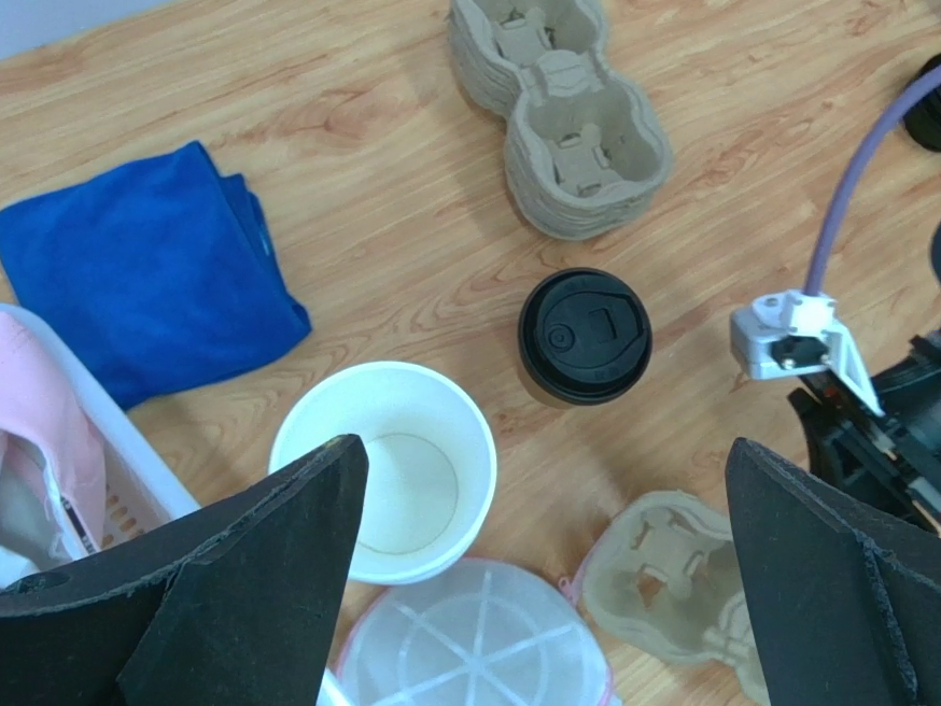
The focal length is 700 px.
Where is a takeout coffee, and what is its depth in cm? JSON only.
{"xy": [583, 336], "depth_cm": 43.8}
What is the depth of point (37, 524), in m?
0.434
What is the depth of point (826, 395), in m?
0.363
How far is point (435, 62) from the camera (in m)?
0.586
